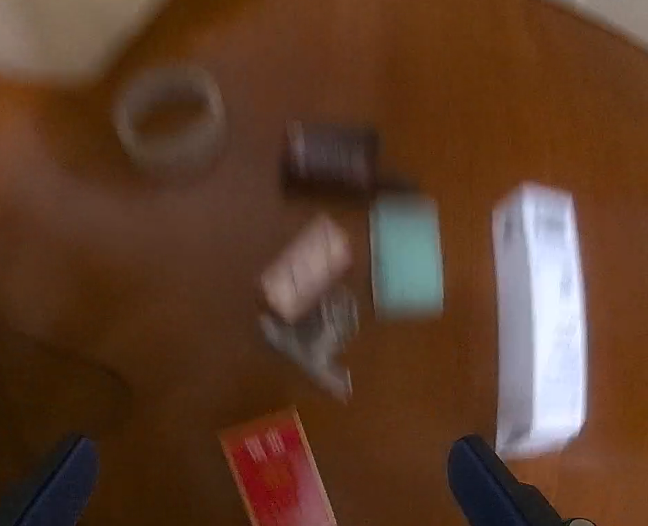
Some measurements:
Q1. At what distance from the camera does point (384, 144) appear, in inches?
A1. That's 12.0 inches.

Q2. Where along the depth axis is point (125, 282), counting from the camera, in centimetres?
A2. About 24.6 centimetres.

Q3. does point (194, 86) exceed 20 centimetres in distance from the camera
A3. yes

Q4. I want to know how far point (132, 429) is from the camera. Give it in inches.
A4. I'd estimate 8.6 inches.

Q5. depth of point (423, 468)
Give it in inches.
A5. 9.3 inches, roughly.

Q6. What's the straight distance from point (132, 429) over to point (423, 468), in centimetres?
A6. About 18.1 centimetres.

